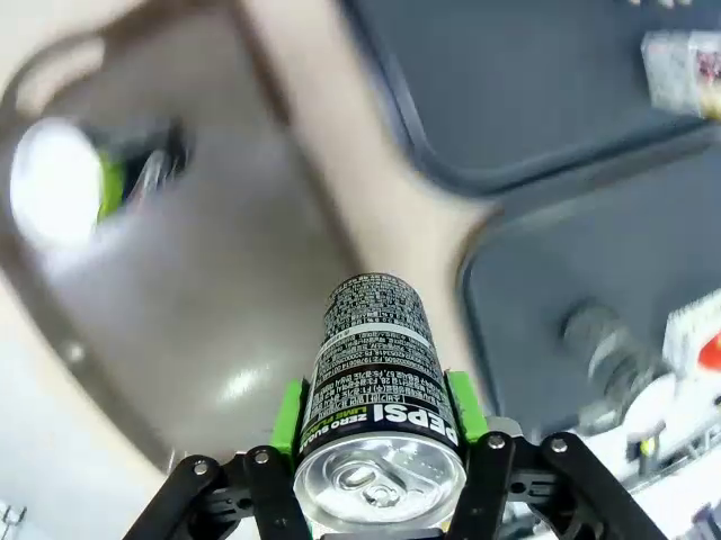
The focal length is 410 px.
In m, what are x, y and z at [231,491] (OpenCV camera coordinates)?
(-0.036, 0.052, 0.093)

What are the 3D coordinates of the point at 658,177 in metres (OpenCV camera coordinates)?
(0.235, -0.093, 0.263)

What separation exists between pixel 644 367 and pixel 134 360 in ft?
1.308

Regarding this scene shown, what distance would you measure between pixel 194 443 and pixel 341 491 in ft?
1.076

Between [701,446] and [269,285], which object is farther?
[701,446]

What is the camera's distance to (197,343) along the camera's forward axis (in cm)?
30.6

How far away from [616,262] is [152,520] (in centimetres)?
35.0

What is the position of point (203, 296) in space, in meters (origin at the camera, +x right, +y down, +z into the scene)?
(-0.123, 0.004, 0.286)

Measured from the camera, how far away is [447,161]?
0.252m

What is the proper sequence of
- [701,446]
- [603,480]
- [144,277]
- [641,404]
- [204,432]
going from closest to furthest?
[603,480]
[641,404]
[144,277]
[204,432]
[701,446]

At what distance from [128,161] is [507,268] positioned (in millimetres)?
255

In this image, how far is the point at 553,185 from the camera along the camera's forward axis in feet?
0.859

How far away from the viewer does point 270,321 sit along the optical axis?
0.300m

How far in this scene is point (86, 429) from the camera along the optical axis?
356 millimetres

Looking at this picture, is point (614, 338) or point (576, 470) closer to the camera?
point (576, 470)

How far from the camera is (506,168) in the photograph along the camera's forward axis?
0.256 m

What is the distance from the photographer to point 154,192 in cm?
24.6

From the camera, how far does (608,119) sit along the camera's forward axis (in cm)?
24.0

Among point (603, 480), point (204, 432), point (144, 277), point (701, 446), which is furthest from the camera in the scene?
point (701, 446)

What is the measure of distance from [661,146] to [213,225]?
0.345 meters

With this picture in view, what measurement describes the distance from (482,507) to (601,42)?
293 mm

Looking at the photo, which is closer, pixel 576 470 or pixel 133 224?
pixel 576 470

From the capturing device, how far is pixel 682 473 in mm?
725
